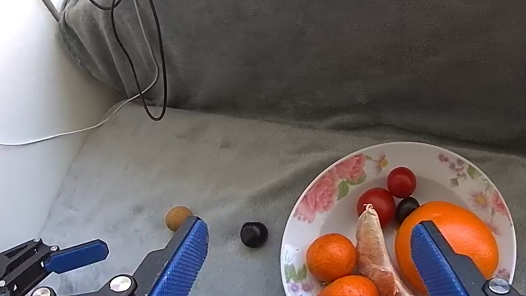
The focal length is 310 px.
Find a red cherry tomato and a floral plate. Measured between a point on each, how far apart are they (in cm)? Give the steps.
Red cherry tomato: pixel (402, 183), depth ≈ 22.9 cm
Floral plate: pixel (446, 176), depth ≈ 23.3 cm
Difference in the image plane ≈ 4.1 cm
Depth difference = 23.3 − 22.9 = 0.4 cm
Straight-line distance = √(difference in the image plane² + depth difference²) = √(4.1² + 0.4²) = 4.1 cm
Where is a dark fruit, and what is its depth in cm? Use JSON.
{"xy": [254, 234], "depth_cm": 25.4}
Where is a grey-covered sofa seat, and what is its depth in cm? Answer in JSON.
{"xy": [509, 38], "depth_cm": 17.5}
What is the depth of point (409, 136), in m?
0.30
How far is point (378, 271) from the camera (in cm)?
19.2
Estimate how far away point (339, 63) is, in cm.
26.5
